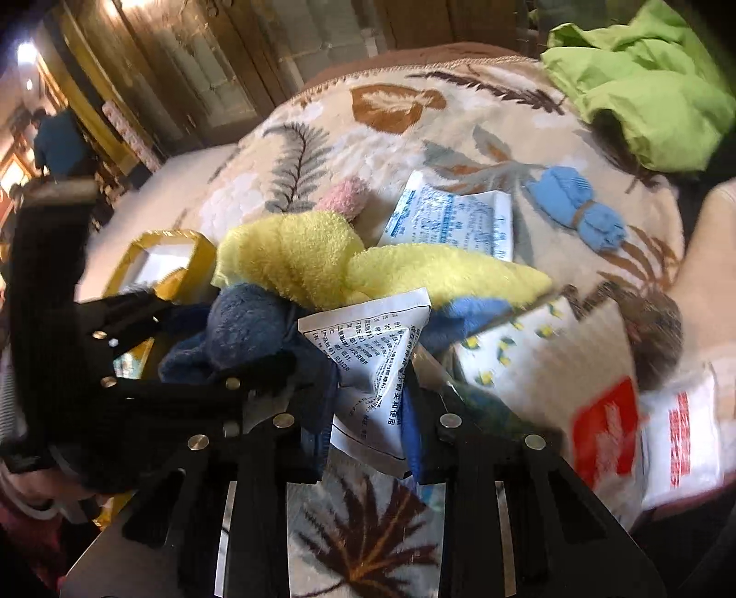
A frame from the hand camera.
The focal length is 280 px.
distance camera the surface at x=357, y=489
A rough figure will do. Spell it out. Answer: five inches
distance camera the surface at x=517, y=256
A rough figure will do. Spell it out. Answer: seven inches
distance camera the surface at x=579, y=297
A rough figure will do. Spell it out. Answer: five inches
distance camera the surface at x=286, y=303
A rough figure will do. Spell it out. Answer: seven inches
